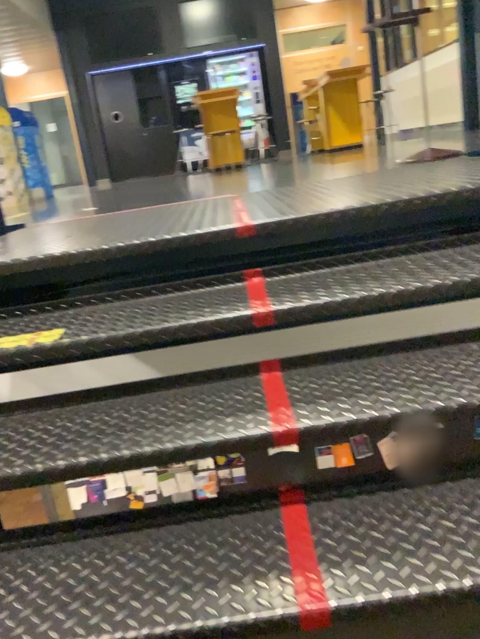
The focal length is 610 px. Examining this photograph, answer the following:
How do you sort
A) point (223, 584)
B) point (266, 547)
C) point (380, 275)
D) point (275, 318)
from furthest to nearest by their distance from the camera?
point (380, 275)
point (275, 318)
point (266, 547)
point (223, 584)

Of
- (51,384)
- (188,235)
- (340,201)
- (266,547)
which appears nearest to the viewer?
(266,547)

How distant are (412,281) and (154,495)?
31.3 inches

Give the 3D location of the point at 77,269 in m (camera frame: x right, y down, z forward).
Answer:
(-0.48, -0.15, 1.79)

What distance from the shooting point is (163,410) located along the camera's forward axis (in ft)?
4.59

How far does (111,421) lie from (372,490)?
0.59 meters

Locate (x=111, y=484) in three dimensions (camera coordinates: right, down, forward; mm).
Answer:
(-262, 337, 1256)

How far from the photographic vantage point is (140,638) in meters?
0.99

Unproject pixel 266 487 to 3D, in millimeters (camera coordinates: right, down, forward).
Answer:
(55, 349, 1278)

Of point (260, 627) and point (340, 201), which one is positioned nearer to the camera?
point (260, 627)

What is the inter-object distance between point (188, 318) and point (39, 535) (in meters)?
0.58

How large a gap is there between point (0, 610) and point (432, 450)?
2.83 feet

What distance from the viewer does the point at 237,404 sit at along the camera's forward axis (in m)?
1.36

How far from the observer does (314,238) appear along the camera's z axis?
183 cm

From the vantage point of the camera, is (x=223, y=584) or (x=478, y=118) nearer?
(x=223, y=584)

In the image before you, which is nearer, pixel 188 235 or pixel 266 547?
pixel 266 547

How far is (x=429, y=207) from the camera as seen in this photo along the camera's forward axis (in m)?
1.78

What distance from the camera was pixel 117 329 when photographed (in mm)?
1502

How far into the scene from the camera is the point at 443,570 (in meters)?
1.01

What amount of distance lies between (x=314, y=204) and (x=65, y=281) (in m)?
0.82

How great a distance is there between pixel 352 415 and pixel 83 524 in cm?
60

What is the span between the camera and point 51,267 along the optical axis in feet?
5.80

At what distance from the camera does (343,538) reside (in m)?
1.13
